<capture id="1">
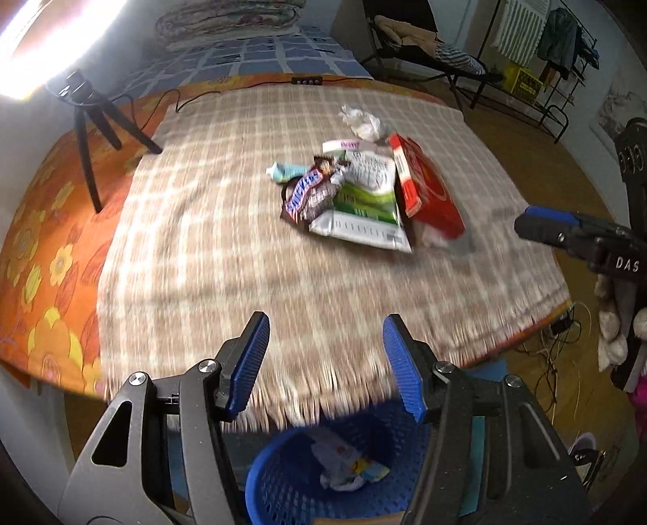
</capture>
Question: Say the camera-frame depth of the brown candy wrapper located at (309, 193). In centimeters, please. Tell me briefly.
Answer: Around 23 centimeters.

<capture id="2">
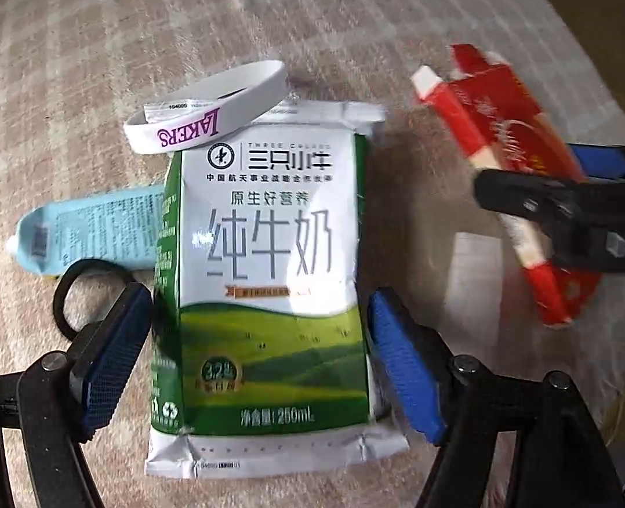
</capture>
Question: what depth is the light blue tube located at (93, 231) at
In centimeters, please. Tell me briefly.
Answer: Roughly 13 centimeters from the viewpoint.

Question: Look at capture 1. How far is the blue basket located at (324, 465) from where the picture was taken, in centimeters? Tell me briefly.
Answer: 34 centimeters from the camera.

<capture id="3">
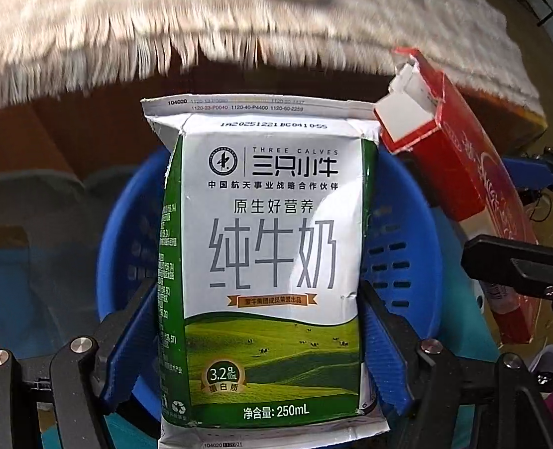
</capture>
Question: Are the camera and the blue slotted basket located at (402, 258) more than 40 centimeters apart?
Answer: no

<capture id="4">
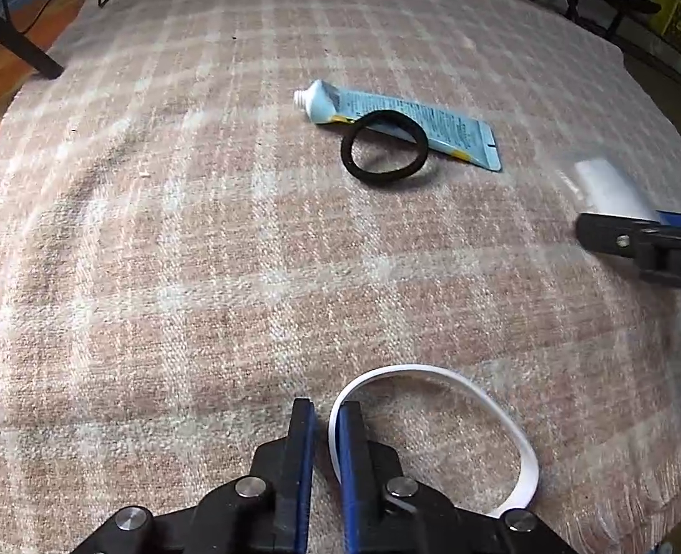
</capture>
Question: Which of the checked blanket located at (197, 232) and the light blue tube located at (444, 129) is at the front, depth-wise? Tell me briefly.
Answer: Pretty sure it's the checked blanket.

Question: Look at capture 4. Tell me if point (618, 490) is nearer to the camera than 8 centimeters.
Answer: no

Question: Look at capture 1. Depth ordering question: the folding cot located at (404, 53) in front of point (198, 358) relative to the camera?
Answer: no

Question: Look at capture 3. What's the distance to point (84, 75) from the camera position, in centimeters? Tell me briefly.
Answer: 12 centimeters or so.

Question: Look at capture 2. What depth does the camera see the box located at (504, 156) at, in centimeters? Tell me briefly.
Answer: It's roughly 15 centimeters from the lens.

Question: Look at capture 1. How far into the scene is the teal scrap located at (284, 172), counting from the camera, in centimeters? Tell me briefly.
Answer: 27 centimeters.

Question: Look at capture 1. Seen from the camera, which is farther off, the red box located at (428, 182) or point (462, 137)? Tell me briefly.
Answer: Point (462, 137), by depth.

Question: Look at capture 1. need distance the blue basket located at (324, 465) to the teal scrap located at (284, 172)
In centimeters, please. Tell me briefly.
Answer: Estimated: 49 centimeters.

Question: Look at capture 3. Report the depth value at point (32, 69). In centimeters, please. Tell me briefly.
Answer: I'd estimate 11 centimeters.

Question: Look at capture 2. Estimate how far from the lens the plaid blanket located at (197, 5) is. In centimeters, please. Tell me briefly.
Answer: 16 centimeters, roughly.

